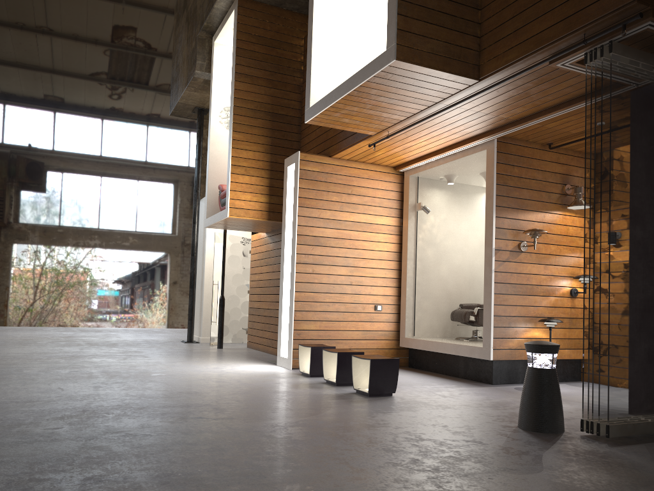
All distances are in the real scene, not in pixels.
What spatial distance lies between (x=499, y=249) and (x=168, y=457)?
4.89 meters

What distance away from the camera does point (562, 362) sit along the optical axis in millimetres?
7517

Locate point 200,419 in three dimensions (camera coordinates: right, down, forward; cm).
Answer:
(-99, 114, 443)

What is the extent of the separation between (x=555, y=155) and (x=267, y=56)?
475 centimetres

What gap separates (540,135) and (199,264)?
809cm

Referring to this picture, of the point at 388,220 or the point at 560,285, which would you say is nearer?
the point at 560,285

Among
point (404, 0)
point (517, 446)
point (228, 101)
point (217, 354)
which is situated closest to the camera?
point (517, 446)

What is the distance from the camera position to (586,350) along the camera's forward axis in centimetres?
437

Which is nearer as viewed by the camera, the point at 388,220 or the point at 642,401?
the point at 642,401

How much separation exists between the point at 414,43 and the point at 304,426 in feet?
11.2

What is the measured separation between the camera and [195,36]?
10.6m

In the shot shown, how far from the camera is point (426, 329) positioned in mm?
8653

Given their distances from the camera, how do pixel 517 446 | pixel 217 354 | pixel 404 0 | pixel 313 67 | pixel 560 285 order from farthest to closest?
pixel 217 354
pixel 560 285
pixel 313 67
pixel 404 0
pixel 517 446

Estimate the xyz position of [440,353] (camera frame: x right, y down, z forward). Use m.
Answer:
(1.60, 1.13, 7.99)

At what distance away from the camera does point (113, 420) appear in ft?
14.0

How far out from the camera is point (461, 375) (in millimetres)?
7551

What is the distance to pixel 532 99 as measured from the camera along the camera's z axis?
5717 mm

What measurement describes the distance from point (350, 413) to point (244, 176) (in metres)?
5.13

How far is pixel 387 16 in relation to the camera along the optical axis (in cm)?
505

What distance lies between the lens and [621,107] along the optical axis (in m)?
4.31

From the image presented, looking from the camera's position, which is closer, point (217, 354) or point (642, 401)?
point (642, 401)

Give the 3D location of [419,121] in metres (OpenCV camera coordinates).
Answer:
(1.03, -1.69, 6.31)

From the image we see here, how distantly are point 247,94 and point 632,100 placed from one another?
606 centimetres
